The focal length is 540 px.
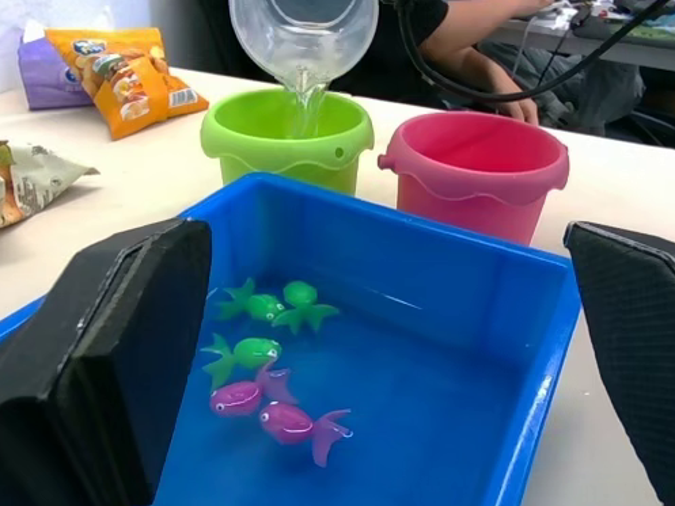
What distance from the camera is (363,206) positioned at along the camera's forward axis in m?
0.286

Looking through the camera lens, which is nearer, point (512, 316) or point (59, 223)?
point (512, 316)

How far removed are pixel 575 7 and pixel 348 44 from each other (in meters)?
1.055

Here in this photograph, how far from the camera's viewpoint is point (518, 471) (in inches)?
6.51

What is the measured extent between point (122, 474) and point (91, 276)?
0.082 ft

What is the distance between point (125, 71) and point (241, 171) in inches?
12.82

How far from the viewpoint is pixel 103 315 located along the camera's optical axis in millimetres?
63

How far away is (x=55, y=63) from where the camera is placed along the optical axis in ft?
2.004

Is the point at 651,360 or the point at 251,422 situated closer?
the point at 651,360

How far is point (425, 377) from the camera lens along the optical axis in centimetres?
27.3

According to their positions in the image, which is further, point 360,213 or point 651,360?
point 360,213

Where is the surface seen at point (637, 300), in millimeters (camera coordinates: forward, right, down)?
(75, 43, 7)

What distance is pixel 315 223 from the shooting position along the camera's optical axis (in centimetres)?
30.2

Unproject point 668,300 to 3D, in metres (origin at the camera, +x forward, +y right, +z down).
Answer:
(0.067, 0.043, 0.006)

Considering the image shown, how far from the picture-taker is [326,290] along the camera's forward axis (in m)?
0.320

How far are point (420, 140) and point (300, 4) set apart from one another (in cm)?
12.4

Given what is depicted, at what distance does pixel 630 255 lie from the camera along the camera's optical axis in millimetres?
77

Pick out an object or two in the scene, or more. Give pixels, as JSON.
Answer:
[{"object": "clear cup", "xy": [304, 6]}]
